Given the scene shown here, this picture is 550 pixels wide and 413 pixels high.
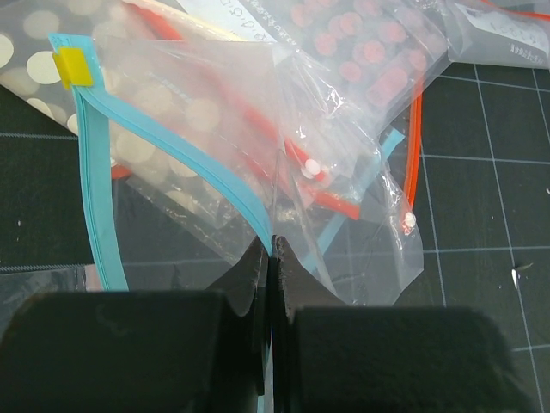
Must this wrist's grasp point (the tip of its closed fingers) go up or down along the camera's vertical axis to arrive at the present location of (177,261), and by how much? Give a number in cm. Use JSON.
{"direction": "down", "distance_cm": 2.9}

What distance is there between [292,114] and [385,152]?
11.2 cm

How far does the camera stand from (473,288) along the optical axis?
359 mm

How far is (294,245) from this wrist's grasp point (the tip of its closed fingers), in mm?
154

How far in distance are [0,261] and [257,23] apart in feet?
1.02

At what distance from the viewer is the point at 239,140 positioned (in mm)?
295

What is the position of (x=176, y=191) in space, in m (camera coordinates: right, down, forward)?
(-0.087, -0.013, 0.293)

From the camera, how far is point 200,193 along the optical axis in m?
0.29

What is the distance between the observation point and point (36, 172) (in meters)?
0.27

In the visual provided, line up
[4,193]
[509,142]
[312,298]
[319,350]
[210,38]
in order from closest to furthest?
[319,350], [312,298], [4,193], [210,38], [509,142]

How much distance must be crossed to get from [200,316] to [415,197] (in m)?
0.37

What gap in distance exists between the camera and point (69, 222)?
0.27 metres

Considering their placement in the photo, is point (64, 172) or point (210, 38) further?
point (210, 38)

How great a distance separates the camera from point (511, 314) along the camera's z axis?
0.37 meters

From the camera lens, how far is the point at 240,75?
310mm

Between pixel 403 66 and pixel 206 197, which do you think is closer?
pixel 206 197

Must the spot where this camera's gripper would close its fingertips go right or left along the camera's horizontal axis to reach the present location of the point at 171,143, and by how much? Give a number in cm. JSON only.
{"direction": "left", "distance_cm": 3.5}

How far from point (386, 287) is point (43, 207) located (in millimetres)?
312

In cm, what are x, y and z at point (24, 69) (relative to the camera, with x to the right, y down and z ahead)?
(-19.7, -10.7, 26.0)

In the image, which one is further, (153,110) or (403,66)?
(403,66)

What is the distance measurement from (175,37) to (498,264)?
414 millimetres

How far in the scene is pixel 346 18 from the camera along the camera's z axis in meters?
0.37

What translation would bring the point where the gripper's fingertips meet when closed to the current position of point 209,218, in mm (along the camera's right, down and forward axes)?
(-56, -7, 147)

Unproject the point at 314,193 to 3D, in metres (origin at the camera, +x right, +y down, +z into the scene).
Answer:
(0.035, -0.012, 0.310)

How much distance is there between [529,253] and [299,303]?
430 millimetres

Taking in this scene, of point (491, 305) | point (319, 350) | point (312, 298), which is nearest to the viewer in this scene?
point (319, 350)

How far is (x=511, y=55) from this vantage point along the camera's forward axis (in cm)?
41.9
